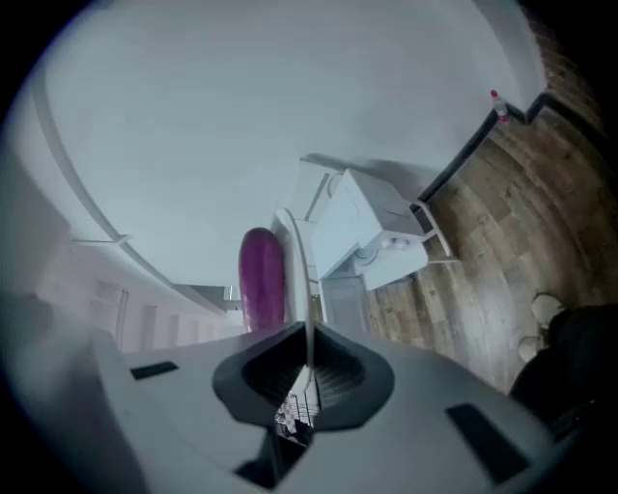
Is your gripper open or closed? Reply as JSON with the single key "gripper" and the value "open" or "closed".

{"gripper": "closed"}

Report the point-to-point distance between pixel (227, 262) and the eggplant at (260, 281). [millimetres] Answer in a sentence.

I get 1186 mm.

Determine whether the eggplant at (260, 281) is positioned at a distance of less than 300 mm from the camera. Answer yes or no.

Yes.

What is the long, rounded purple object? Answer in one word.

Eggplant

180 mm: is pixel (197, 148) farther than that from the camera? Answer yes or no.

Yes.

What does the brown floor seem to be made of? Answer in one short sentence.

It seems to be made of wood or wood-look planks.

What's the range from the camera to pixel (300, 128) (millimetres)? Answer in a sentence.

I'd estimate 411 mm.

